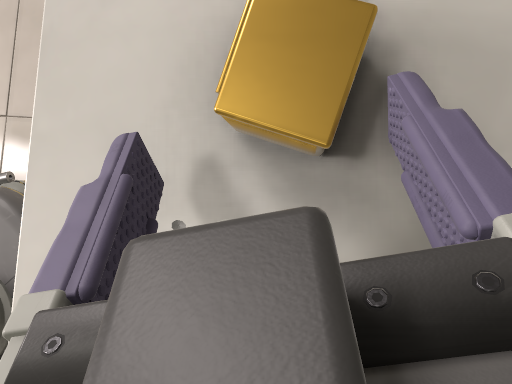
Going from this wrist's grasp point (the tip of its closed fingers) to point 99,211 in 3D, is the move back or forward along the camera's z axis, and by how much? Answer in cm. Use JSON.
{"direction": "back", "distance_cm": 3.6}

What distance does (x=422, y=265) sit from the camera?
70 millimetres

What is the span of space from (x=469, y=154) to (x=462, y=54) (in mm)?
103

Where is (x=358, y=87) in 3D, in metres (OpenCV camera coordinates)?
(0.048, -0.049, 0.186)

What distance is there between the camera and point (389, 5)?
0.185 metres

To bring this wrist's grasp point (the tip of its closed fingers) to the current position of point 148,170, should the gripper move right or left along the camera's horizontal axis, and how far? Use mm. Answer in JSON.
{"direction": "left", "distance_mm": 46}

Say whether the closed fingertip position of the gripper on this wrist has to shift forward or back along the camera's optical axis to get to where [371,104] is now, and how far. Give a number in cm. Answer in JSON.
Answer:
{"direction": "forward", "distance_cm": 2.8}

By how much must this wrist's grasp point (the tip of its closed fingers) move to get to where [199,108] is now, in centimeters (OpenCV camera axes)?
(-3.2, -1.9, 4.1)

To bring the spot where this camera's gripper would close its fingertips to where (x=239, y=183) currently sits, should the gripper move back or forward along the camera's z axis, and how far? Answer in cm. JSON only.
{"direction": "forward", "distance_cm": 3.6}

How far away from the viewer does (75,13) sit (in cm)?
21.0

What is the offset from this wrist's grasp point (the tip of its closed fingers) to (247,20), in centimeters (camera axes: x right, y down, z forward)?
(-0.7, -4.5, 0.0)

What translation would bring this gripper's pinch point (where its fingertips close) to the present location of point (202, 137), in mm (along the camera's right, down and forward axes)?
(-30, -4, 40)

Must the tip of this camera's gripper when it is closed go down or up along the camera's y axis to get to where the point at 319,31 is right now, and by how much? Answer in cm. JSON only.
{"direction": "up", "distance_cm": 3.9}

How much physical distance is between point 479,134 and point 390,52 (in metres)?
0.093

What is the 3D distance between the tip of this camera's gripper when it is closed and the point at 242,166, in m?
0.039

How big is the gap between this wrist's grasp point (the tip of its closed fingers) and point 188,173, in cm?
5.6

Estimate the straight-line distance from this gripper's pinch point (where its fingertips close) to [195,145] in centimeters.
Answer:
5.2

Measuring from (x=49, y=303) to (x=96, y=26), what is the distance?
164 millimetres

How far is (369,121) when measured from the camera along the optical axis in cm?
18.4

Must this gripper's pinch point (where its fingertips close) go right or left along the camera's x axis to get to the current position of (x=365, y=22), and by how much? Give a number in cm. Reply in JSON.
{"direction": "right", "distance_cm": 3.8}
